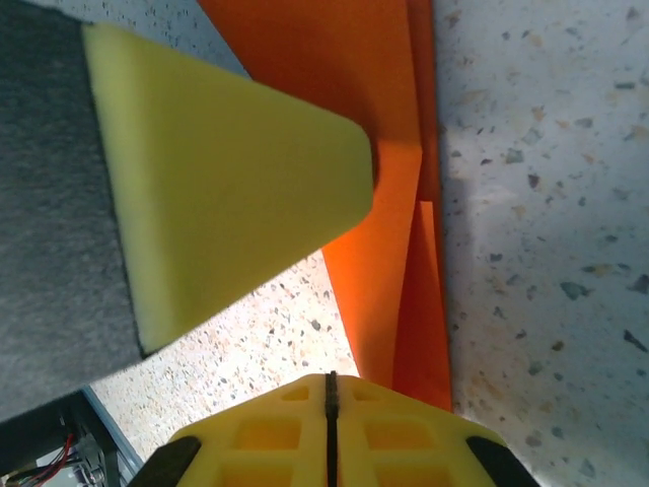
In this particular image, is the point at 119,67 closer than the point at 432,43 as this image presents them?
Yes

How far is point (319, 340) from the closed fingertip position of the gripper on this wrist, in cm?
3.0

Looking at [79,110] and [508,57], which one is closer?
[79,110]

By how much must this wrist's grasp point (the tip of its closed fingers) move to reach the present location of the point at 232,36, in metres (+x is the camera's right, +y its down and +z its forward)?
(-0.026, -0.090, 0.010)

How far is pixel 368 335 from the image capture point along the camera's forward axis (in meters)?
0.103

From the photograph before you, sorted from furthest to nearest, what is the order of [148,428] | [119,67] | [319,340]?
[148,428] > [319,340] > [119,67]

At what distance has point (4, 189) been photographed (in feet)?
0.131

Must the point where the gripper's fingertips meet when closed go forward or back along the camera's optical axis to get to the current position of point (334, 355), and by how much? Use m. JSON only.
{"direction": "forward", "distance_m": 0.026}

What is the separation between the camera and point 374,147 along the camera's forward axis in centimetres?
8.7

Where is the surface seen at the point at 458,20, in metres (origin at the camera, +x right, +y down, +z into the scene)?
(0.025, -0.043, 0.075)

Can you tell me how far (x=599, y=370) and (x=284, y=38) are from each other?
0.317 ft

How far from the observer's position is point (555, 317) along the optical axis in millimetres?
75

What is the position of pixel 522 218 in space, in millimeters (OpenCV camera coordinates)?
(37, -6, 75)

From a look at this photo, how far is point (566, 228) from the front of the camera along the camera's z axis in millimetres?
70

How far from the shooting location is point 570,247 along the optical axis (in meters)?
0.071

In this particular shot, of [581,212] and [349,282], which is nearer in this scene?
[581,212]

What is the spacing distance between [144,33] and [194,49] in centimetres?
3.6

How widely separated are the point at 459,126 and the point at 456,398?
0.062 meters

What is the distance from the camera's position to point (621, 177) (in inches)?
2.50

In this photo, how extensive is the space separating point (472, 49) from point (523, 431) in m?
0.079

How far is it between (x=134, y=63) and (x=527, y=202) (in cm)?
6.7

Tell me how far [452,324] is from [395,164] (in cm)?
3.8

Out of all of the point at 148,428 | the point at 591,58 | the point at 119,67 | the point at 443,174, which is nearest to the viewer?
the point at 119,67

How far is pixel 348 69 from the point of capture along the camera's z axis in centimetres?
8.7

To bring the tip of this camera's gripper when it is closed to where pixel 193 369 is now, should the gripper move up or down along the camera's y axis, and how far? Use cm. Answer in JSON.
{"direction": "down", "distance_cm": 2.3}

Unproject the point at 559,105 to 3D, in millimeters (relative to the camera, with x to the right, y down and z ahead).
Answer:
(40, -24, 67)

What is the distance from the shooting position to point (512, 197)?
7.5 cm
